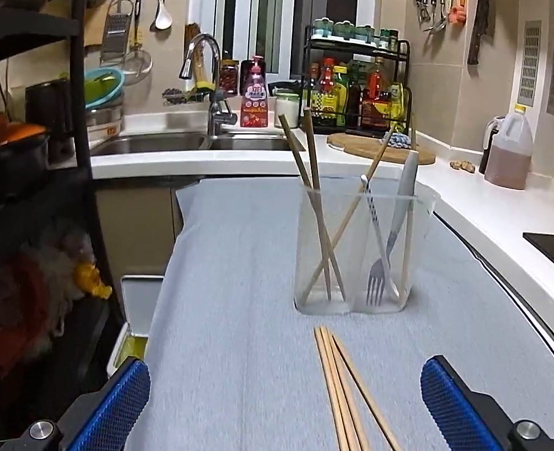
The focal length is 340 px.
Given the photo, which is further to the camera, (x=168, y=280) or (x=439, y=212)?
(x=439, y=212)

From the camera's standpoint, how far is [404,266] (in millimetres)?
375

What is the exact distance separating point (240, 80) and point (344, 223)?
1.089 metres

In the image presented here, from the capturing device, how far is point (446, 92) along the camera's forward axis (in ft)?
3.076

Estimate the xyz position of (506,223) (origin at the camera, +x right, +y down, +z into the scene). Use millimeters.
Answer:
(446, -16, 557)

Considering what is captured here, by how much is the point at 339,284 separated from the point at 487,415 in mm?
313

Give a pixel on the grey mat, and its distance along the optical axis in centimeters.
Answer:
(241,323), 36.8 centimeters

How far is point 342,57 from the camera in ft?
3.945

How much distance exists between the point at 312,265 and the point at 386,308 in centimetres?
11.2

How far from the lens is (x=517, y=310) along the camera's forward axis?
387 mm

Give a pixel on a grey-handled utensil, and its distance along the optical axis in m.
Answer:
[408, 178], 0.362 m

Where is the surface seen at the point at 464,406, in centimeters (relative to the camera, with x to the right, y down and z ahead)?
(5.1, 4.8, 7.3)

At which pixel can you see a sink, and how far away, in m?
(175, 142), 1.115 m

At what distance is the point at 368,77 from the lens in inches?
46.19

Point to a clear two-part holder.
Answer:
(355, 248)

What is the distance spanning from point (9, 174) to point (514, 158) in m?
1.218

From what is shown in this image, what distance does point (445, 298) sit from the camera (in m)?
0.420

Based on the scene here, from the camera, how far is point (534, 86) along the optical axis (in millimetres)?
759

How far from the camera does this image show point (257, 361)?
0.316 metres

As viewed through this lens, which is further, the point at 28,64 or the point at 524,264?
the point at 28,64

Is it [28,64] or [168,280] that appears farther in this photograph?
[28,64]

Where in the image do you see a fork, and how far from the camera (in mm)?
[377,278], 378 mm
